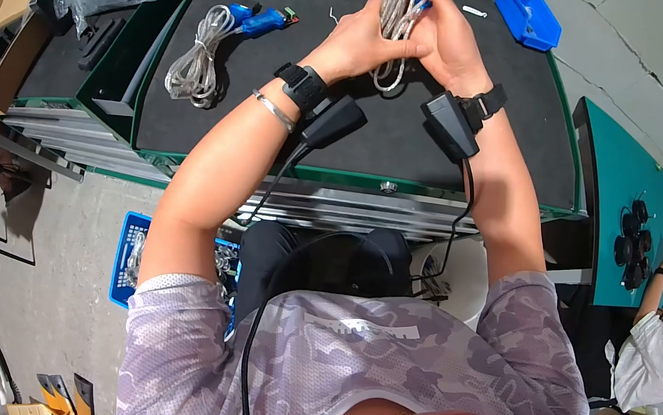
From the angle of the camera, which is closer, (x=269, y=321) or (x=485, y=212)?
(x=269, y=321)

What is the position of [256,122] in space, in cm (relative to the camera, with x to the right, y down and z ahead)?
(-7.2, -8.1, 26.8)

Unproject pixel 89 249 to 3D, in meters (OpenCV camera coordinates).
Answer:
(-1.151, 0.194, 1.048)

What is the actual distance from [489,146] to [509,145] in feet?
0.08

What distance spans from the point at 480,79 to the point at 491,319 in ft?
0.85

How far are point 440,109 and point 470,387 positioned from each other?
26.2 centimetres

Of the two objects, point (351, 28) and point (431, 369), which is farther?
point (351, 28)

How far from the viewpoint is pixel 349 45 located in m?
0.26

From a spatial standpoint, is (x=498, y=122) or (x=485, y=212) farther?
(x=485, y=212)

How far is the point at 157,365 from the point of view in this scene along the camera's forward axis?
168 mm

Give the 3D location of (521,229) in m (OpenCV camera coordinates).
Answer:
(0.219, 0.025, 0.288)

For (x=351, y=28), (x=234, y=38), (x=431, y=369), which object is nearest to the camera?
(x=431, y=369)

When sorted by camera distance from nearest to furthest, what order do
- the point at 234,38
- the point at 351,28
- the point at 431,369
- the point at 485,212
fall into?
the point at 431,369 < the point at 351,28 < the point at 485,212 < the point at 234,38

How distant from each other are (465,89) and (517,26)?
330 millimetres

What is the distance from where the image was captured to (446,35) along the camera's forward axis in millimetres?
239

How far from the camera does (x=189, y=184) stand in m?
0.27

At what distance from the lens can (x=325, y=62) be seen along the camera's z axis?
26.4 cm

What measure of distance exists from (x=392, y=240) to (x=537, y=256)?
452 mm

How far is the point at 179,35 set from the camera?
350mm

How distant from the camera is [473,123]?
10.39 inches

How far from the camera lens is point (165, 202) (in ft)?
0.88

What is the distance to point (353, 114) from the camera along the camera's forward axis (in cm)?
31.3

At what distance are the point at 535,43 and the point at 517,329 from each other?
0.51m
